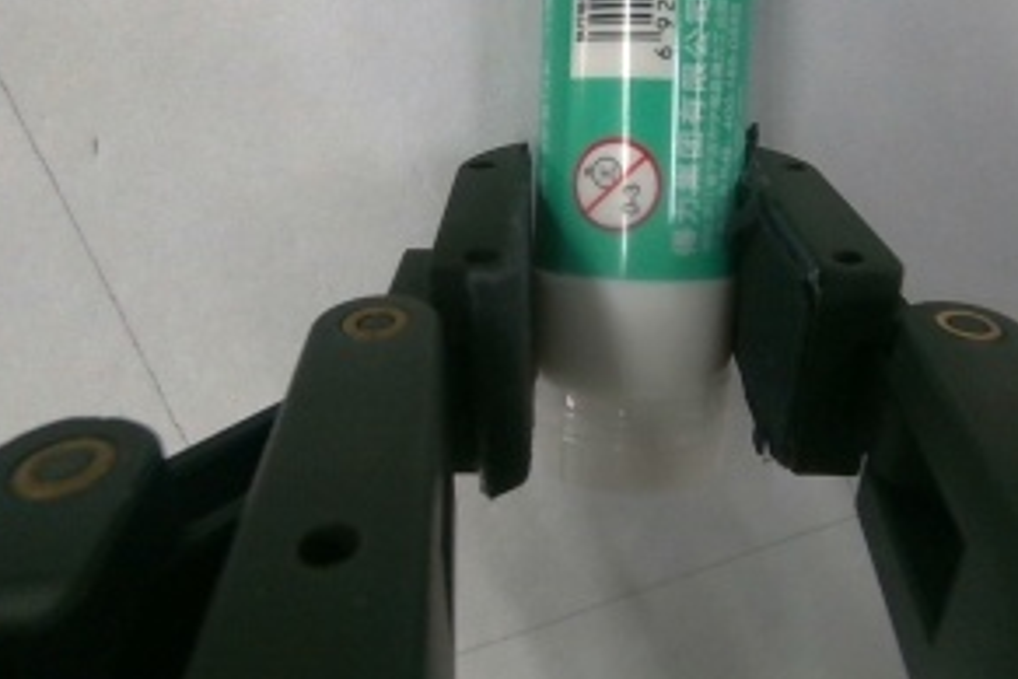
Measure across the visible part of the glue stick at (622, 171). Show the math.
Real size ≈ 2.0 cm
Endpoints: (541, 168), (737, 177)
Apparent size = sqrt((737 - 541)^2 + (177 - 168)^2) = 196 px
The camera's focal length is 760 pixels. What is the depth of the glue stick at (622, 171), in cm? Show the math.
Distance from the camera = focal length * real size / apparent size = 760 * 2.0 / 196 = 7.8 cm
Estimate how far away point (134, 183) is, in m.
0.11
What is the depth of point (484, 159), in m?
0.09
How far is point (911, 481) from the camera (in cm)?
6.7
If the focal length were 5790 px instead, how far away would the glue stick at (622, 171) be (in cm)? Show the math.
Distance from the camera = focal length * real size / apparent size = 5790 * 2.0 / 196 = 59.1 cm
